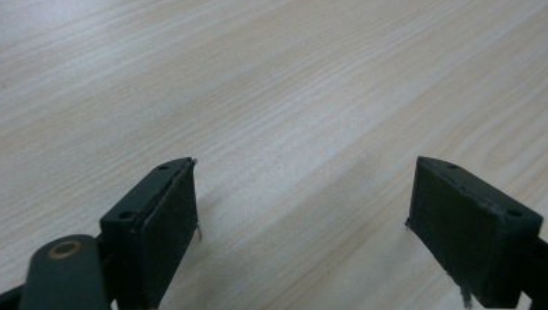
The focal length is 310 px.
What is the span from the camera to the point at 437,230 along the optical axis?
82 millimetres

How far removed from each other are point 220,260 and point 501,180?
0.412 ft

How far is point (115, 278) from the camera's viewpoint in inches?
2.50

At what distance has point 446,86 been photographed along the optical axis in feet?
0.496

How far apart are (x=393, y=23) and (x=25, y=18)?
181 mm

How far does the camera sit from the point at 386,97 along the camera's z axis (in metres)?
0.145

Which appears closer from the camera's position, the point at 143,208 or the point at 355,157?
the point at 143,208

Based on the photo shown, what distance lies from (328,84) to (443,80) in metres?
0.061

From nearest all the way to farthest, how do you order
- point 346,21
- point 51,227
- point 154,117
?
1. point 51,227
2. point 154,117
3. point 346,21

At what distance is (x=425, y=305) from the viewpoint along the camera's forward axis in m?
0.109

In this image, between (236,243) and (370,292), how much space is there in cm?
5.2

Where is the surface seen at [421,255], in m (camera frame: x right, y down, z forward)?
(0.057, 0.039, 0.116)

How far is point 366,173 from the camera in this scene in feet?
0.419

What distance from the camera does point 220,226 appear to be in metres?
0.113

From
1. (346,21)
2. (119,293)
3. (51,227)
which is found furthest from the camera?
(346,21)

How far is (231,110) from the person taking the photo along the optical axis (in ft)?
0.437

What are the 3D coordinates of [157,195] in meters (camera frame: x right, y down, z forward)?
(-0.027, 0.009, 0.071)

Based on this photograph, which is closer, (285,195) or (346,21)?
(285,195)

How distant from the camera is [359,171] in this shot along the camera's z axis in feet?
0.419

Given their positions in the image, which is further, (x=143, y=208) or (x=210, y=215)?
(x=210, y=215)

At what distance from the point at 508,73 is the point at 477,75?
1.9 cm

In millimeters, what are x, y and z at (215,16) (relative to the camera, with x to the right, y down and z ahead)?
(-30, -70, 154)

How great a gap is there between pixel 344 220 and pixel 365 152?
32 millimetres
